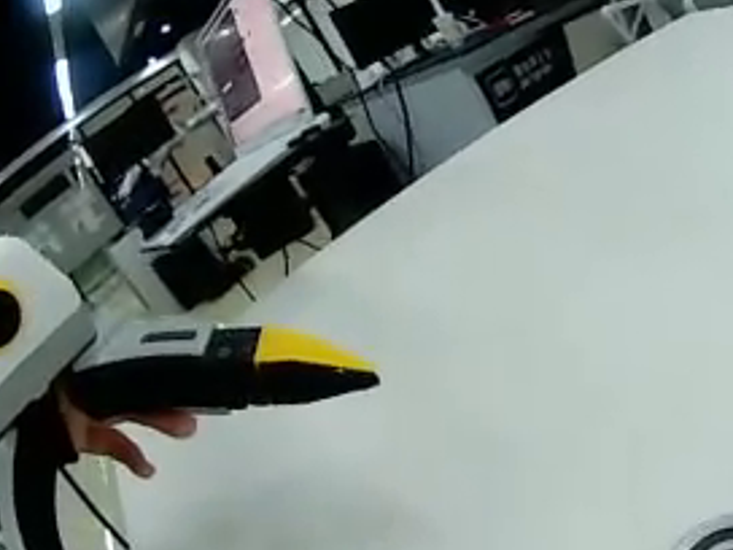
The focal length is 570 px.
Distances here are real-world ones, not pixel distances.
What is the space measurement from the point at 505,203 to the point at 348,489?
29.9cm

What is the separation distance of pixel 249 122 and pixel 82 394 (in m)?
0.725

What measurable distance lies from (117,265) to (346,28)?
2484 millimetres

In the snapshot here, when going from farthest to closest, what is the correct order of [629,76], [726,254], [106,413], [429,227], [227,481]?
[629,76] → [429,227] → [227,481] → [726,254] → [106,413]

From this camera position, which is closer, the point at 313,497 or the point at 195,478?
the point at 313,497

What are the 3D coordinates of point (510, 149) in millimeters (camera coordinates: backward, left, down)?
(-616, -158, -143)

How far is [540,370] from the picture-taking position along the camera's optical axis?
0.263m

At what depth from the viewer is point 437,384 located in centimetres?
30.1

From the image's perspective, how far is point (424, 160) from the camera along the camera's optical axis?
8.326ft

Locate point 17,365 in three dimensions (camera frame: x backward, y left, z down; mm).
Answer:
(-190, 136, 30)

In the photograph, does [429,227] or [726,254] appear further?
[429,227]

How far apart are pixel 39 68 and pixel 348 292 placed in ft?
17.399

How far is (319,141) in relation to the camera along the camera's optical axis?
74.5cm

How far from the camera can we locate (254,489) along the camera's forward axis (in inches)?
11.90

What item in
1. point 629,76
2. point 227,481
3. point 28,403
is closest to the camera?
point 28,403

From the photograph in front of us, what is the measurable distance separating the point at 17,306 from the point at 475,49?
2126 millimetres

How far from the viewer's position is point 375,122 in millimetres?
2576

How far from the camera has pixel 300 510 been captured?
265 mm

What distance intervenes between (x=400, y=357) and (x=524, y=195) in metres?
0.207

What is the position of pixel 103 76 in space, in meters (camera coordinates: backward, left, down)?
(-5.137, 2.654, -2.084)

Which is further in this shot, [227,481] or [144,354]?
[227,481]

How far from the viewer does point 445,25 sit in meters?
2.371

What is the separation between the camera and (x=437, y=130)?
7.737 feet
